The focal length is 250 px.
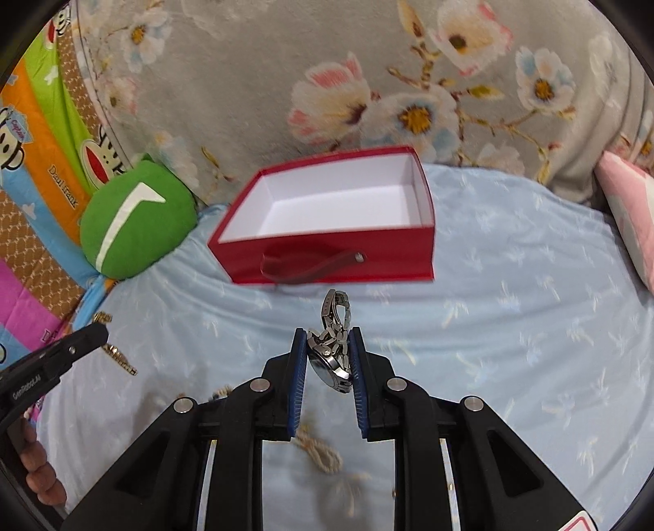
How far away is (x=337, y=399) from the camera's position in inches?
9.32

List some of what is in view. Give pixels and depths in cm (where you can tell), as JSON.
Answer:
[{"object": "cartoon-monkey blanket", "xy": [37, 135]}, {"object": "open red cardboard box", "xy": [327, 253], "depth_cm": 32.2}]

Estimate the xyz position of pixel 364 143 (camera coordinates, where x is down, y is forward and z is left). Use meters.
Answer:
(-0.278, 0.483, -0.076)

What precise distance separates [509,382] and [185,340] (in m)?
0.429

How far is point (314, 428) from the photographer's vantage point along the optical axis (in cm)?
21.7

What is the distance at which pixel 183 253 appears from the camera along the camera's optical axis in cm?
51.8

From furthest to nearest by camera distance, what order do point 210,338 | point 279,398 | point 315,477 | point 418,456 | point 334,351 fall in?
point 210,338 > point 315,477 > point 334,351 > point 279,398 > point 418,456

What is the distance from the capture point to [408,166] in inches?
17.42

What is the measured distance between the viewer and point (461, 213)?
40.5 cm

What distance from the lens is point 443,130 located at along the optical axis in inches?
16.58

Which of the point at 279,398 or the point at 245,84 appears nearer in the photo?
the point at 279,398

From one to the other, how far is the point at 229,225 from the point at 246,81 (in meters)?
0.298

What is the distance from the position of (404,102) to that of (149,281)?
26.12 inches

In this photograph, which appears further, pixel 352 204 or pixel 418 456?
pixel 352 204

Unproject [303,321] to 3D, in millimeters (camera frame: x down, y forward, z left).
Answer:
(60, 319, 33)

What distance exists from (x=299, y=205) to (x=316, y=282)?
226 millimetres

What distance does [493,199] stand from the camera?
39.2cm

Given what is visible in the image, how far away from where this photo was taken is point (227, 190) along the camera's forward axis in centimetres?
60.1
